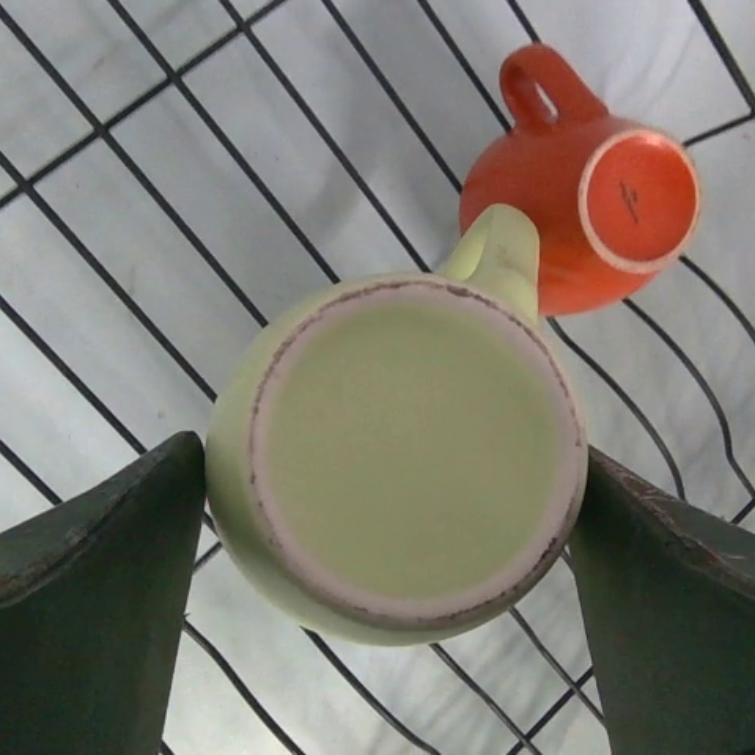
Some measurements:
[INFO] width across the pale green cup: 6.4 cm.
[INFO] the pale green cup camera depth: 10.9 cm.
